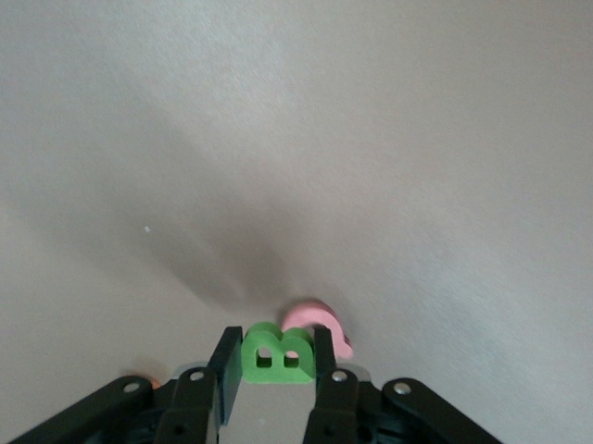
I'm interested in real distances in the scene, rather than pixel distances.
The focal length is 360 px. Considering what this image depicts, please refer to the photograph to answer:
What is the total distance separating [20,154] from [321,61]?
0.157m

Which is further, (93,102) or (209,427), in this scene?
(93,102)

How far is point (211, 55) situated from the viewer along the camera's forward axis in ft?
0.563

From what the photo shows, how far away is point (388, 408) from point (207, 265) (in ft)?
0.385

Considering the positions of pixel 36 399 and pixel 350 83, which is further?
pixel 36 399

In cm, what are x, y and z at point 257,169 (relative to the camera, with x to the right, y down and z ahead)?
(-2.1, -2.8, 18.1)

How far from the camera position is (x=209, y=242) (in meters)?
0.188

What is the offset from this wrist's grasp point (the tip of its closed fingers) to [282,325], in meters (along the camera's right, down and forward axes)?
(0.001, -0.008, 0.032)

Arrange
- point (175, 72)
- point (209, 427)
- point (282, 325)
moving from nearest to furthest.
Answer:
point (209, 427) → point (175, 72) → point (282, 325)

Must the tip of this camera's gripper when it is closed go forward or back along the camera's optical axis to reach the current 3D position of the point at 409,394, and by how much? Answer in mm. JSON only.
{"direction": "back", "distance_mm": 58}

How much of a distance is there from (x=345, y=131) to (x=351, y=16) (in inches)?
2.10

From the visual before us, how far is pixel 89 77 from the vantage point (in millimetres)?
173

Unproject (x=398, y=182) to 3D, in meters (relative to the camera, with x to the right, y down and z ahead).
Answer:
(0.050, -0.022, 0.182)

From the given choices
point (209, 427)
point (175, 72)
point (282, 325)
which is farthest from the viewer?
point (282, 325)

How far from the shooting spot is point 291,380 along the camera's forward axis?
15.4 centimetres

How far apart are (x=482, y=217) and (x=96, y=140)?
0.200 meters

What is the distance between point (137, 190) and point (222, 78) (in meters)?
0.071

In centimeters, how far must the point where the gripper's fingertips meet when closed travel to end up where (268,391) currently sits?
5.1

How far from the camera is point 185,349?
198mm

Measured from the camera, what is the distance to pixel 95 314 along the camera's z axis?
19.5 centimetres

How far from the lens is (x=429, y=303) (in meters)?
0.194

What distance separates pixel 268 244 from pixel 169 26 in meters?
0.116

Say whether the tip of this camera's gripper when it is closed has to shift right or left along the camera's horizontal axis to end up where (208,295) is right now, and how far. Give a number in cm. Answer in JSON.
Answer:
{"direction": "left", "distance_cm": 3.9}

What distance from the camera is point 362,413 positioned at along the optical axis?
0.348 ft

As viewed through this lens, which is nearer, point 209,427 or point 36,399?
point 209,427

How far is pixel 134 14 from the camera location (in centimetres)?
16.8

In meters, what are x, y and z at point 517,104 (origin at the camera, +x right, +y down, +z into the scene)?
(0.107, -0.060, 0.175)
